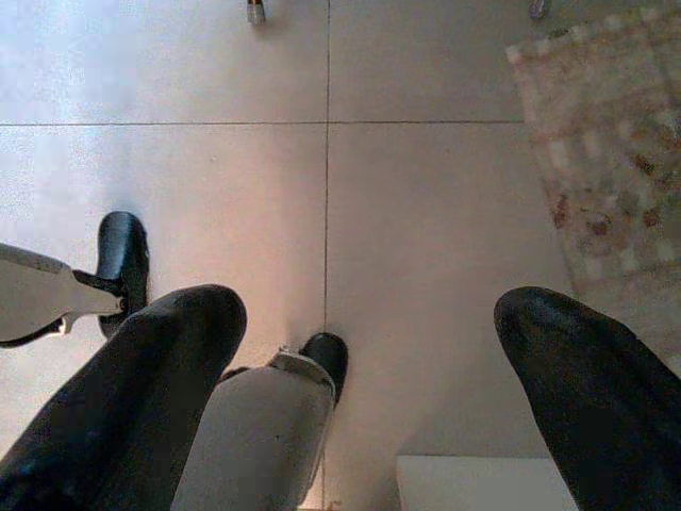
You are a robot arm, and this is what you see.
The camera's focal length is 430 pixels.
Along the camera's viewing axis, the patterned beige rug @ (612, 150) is 23.9 inches out.
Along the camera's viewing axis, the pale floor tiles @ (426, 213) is 24.0 inches out.
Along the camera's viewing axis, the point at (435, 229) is 24.0 inches out.
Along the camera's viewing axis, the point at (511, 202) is 24.1 inches out.
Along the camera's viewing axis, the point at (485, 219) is 24.0 inches out.
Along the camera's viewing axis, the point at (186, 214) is 24.5 inches out.
